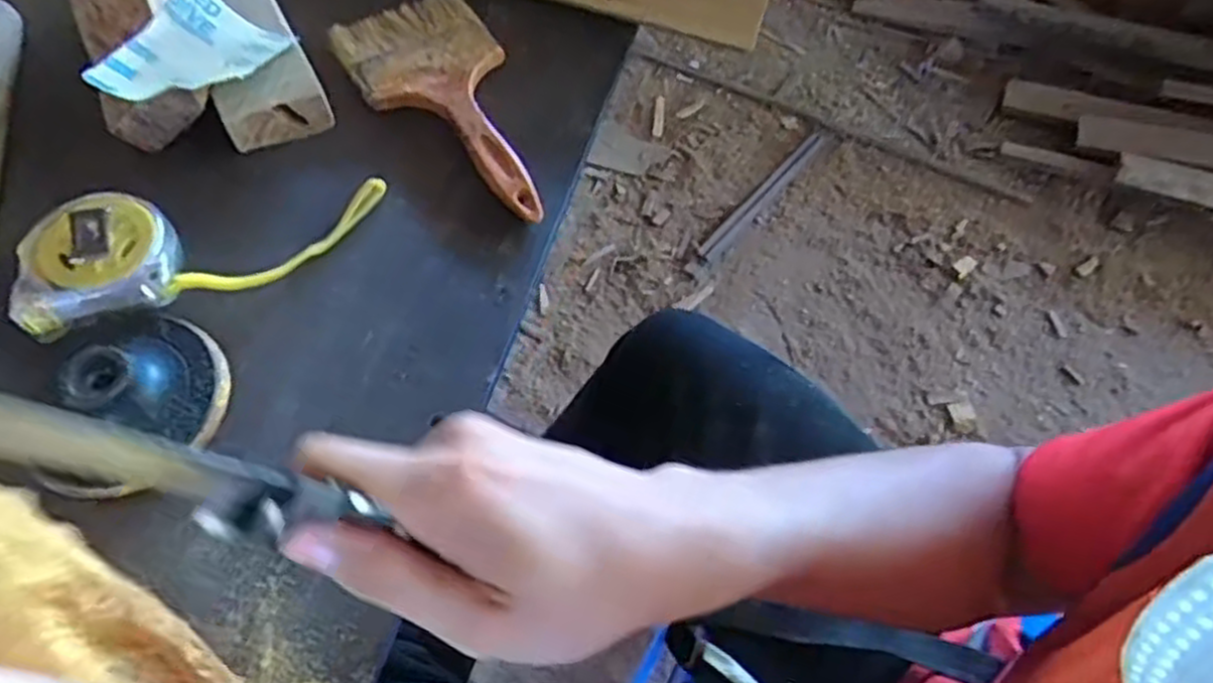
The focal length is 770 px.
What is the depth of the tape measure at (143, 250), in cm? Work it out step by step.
Edges: (11, 286), (386, 185)
Actual size ≈ 20.1 cm
Size in the image = √((386 − 11)² + (286 − 185)²) = 388 px
Depth = focal length × actual size / size in the image = 770 × 20.1 / 388 = 39.9 cm
